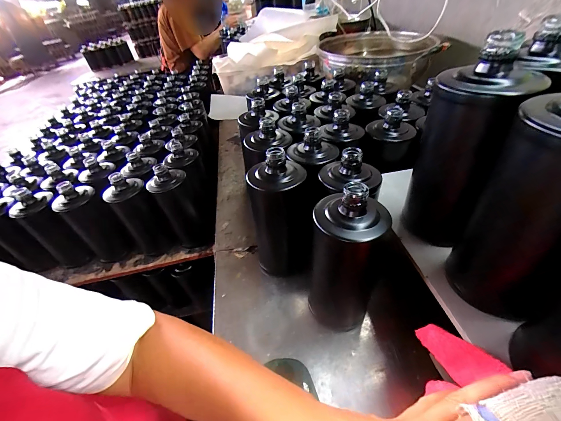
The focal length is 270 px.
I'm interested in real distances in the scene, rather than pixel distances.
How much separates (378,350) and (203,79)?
1.049 metres

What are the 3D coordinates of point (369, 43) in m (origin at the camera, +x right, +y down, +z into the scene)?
(0.298, -0.562, 0.897)

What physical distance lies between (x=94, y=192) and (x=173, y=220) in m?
0.163

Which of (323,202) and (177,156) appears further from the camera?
(177,156)

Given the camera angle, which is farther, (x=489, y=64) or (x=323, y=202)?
(x=323, y=202)

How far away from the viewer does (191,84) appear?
101.1 cm

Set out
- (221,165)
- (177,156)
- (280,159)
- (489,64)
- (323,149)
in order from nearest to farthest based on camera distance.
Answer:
(489,64) < (280,159) < (323,149) < (177,156) < (221,165)

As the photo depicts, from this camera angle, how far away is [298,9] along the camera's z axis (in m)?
1.252

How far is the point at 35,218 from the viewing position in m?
0.638

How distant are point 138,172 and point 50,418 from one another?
19.42 inches

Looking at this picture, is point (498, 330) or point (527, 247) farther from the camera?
point (498, 330)

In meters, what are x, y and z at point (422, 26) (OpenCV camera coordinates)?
(0.523, -0.677, 0.981)

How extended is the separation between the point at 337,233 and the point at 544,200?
148 millimetres

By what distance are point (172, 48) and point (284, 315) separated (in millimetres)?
1832

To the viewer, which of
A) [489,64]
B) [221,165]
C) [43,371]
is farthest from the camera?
[221,165]

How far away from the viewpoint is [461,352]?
22.2 cm

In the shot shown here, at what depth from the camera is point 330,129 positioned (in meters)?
0.442

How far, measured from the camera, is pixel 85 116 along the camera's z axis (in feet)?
3.160

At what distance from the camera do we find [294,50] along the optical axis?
0.866m

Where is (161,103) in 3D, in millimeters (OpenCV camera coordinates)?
(-386, -349, 867)

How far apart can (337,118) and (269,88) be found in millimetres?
250

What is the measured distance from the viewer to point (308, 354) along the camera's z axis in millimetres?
331

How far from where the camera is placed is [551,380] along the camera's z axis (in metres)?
0.152
